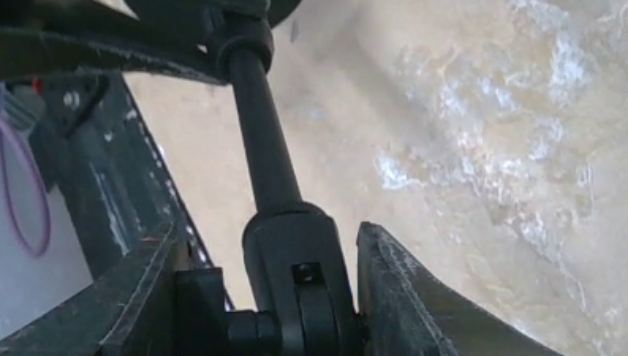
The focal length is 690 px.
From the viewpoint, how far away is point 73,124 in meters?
0.552

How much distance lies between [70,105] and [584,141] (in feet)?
1.341

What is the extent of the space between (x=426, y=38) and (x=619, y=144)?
0.361ft

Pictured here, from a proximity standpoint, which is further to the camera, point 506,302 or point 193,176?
point 193,176

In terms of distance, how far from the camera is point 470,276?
332 millimetres

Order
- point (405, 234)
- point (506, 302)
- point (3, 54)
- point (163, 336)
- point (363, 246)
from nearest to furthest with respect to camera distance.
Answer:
point (163, 336)
point (363, 246)
point (3, 54)
point (506, 302)
point (405, 234)

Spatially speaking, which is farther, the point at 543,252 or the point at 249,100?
the point at 543,252

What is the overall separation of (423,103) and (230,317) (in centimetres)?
24.3

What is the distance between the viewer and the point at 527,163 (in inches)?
12.49

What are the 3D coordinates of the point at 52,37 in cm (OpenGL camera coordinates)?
(-7.6, 4.1, -19.5)

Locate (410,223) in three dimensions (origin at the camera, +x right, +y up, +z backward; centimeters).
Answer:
(4.9, -2.3, -35.4)

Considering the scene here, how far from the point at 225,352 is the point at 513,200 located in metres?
0.223

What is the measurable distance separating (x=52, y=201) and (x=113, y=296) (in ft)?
1.656

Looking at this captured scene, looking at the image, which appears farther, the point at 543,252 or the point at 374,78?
the point at 374,78

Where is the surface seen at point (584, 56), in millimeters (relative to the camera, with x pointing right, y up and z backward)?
(118, 53, -303)

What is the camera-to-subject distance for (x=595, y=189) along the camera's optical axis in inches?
11.71

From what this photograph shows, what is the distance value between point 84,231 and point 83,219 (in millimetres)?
11

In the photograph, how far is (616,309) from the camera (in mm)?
289

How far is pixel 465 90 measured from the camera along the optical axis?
13.34 inches

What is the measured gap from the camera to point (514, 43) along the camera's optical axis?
324 mm

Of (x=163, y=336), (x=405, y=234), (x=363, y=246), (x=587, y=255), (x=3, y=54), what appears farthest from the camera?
(x=405, y=234)

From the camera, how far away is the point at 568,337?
0.989ft

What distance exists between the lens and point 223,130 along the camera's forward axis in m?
0.448
